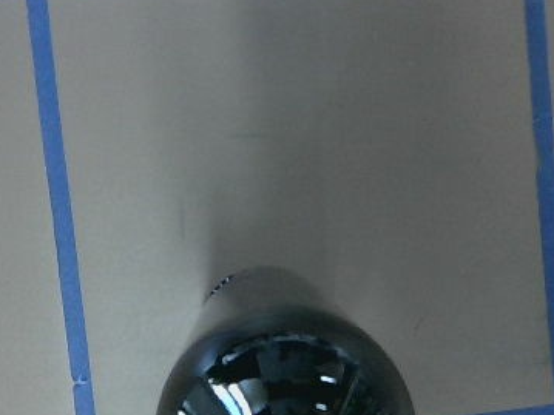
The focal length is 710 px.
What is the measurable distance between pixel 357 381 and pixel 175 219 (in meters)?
0.187

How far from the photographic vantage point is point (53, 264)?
0.352 metres

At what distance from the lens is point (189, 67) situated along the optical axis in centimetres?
35.3

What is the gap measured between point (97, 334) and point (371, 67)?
7.46 inches

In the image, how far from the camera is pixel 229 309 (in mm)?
229

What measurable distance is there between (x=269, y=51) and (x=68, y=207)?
0.411ft

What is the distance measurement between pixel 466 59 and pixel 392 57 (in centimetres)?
3.6

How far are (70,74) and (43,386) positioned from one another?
0.157m

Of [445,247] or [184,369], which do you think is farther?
[445,247]

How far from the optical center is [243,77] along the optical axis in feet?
1.162

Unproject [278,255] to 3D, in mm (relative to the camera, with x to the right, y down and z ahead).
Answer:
(1, 24, 356)

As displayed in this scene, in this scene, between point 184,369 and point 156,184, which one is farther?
point 156,184

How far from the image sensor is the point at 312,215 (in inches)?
14.02

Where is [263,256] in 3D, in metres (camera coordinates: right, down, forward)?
(-0.007, 0.025, 0.356)

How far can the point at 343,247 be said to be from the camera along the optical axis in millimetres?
357

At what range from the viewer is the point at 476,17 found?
35.7 cm

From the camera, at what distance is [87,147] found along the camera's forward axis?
1.154 feet

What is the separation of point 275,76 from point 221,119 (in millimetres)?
34

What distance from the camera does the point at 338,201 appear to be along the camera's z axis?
356mm

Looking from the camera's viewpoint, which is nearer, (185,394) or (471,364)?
(185,394)

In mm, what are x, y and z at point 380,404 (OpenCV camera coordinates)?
(27, 52, 188)
